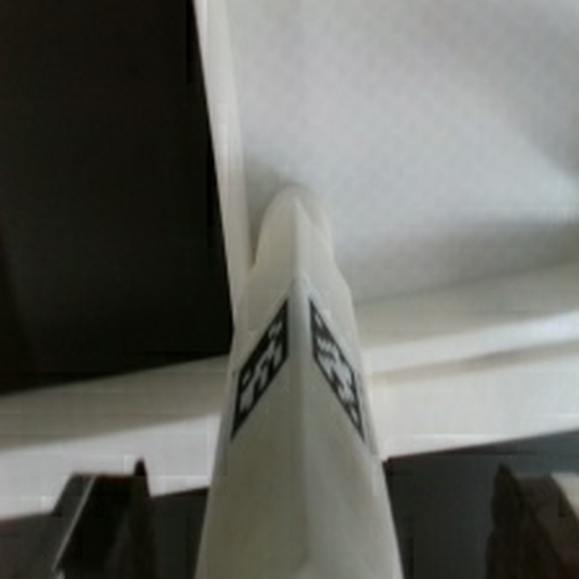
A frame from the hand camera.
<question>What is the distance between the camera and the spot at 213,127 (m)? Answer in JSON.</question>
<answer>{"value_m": 0.149}</answer>
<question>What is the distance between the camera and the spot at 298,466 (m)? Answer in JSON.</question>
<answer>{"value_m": 0.070}</answer>
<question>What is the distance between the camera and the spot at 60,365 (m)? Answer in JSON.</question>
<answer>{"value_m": 0.200}</answer>
